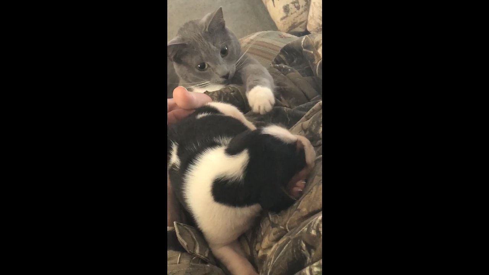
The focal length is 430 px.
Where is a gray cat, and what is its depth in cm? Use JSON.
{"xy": [218, 61], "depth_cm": 69.4}
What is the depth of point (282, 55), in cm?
68.5
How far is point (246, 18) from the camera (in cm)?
68.1
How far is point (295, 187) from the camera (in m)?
0.65
